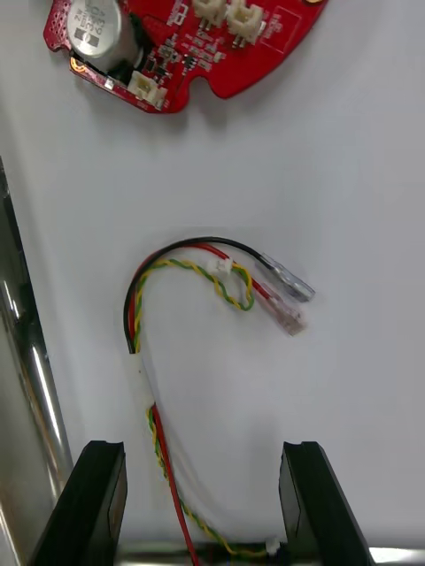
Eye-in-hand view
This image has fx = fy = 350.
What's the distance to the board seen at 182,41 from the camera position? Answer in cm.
~9.7 cm
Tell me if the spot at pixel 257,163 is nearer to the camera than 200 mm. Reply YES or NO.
YES
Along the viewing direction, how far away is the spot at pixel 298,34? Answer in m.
~0.091 m
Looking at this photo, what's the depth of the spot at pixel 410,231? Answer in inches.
~4.5 in
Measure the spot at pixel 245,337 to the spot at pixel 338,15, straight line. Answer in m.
~0.106 m
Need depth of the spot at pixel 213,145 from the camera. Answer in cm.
~11.4 cm
